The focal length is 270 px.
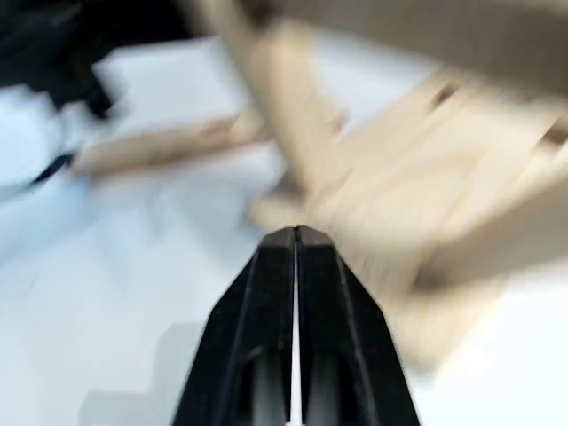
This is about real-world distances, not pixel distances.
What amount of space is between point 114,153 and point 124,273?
0.405ft

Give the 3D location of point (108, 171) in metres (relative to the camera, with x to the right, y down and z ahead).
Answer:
(-0.153, -0.047, 0.231)

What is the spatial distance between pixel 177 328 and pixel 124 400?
3.8cm

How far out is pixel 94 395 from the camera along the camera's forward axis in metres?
0.13

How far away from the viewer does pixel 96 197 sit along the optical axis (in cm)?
21.4

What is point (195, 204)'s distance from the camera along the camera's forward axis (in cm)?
20.3

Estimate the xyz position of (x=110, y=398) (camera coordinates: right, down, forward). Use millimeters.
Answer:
(-85, 83, 130)

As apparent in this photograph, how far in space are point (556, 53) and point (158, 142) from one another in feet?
0.83

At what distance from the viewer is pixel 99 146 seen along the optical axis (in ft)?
0.80

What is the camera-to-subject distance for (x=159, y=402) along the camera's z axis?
127mm

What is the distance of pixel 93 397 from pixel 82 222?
0.12m

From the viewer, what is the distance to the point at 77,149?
24.9 centimetres

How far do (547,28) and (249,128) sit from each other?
22.0 cm

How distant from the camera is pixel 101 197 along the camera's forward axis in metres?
0.21

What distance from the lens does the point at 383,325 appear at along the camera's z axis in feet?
0.20

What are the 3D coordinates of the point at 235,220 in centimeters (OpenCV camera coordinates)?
(-3.6, -0.5, 19.0)

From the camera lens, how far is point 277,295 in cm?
6.4
